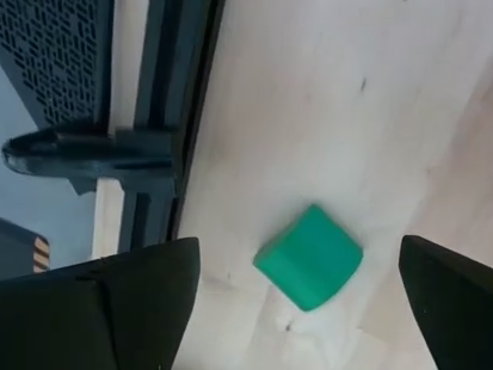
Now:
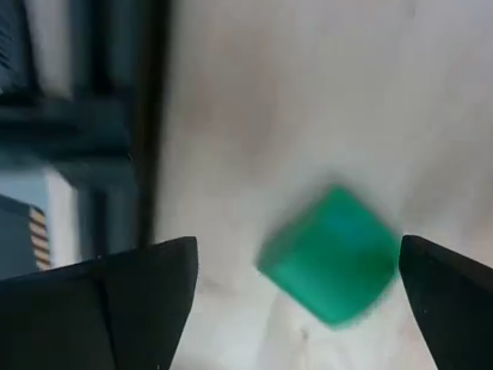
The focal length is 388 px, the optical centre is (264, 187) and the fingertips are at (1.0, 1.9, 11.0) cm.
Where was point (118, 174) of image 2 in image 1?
[162, 185]
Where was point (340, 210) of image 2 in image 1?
[316, 222]
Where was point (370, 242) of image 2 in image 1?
[336, 245]
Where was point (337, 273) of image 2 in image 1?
[312, 266]
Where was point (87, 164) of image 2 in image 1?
[139, 176]
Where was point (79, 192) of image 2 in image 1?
[128, 197]
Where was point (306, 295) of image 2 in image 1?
[289, 287]
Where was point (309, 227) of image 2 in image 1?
[293, 232]
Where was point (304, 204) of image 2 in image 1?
[290, 217]
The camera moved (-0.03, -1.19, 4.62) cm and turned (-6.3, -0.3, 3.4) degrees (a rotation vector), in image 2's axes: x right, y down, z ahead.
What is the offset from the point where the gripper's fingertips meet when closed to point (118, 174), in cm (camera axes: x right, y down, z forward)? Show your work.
In image 1: (162, 185)
Lens distortion: small
With the camera's turn undone = (162, 185) rotated by (6.3, 0.3, -3.4) degrees = (162, 148)
Parallax in x = 162 - 118 = 44 px
Pixels from centre = 162 - 264 = -102 px
Depth = (focal length * move right - pixels from centre * move ahead) / parallax = (388 * (-0.03) - (-102) * 4.62) / 44 = (-11.64 - (-471.24)) / 44 = 459.6 / 44 = 10.4 cm
Right of the camera = (x - centre x) * depth / focal length = (118 - 264) * 10.4 / 388 = -3.9 cm
Down from the camera = (y - centre y) * depth / focal length = (174 - 187) * 10.4 / 388 = -0.3 cm
Offset = (right, down, depth) - fingertips = (-3.9, -0.3, 10.4) - (1.0, 1.9, 11.0) = (-4.9, -2.2, -0.6) cm
Would the fingertips close on that exact spot? no
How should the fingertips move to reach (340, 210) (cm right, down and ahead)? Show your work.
In image 1: (316, 222)
Lens distortion: small
With the camera's turn undone = (316, 222) rotated by (6.3, 0.3, -3.4) degrees = (319, 176)
Parallax in y = 176 - 210 = -34 px
Pixels from centre = 176 - 187 = -11 px
Depth = (focal length * move down - pixels from centre * move ahead) / parallax = (388 * (-1.19) - (-11) * 4.62) / (-34) = (-461.72 - (-50.82)) / (-34) = -410.9 / (-34) = 12.1 cm
Right of the camera = (x - centre x) * depth / focal length = (340 - 264) * 12.1 / 388 = 2.4 cm
Down from the camera = (y - centre y) * depth / focal length = (210 - 187) * 12.1 / 388 = 0.7 cm
Offset = (right, down, depth) - fingertips = (2.4, 0.7, 12.1) - (1.0, 1.9, 11.0) = (1.4, -1.2, 1.1) cm
Would the fingertips close on that exact spot? maybe
